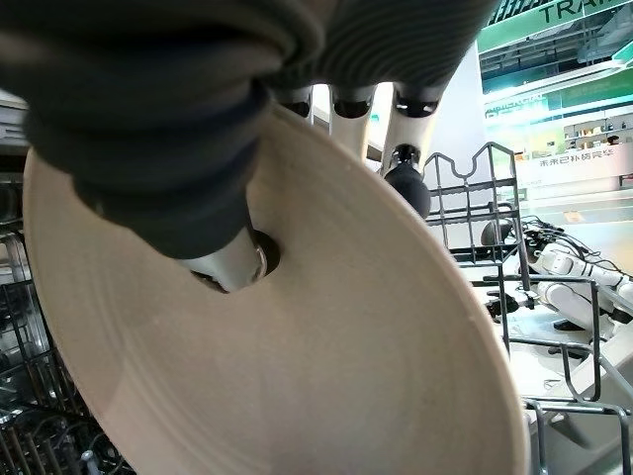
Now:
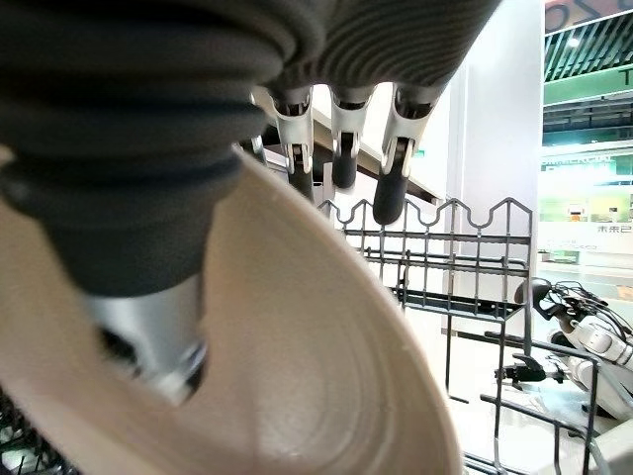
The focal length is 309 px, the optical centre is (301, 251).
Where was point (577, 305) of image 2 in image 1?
[537, 236]
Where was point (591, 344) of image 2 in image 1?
[555, 269]
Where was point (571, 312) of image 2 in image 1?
[533, 243]
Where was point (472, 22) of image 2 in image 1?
on the gripper
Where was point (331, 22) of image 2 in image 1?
on the gripper
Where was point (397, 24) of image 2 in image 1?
on the gripper
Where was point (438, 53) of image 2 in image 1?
on the gripper
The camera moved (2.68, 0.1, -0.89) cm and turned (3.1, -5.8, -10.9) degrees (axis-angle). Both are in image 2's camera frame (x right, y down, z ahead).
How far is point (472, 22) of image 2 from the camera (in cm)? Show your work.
In image 1: it moves with the camera, so can't triangulate
Depth ~ 6.6 cm
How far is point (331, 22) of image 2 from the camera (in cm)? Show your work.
In image 1: it moves with the camera, so can't triangulate
Depth ~ 6.3 cm
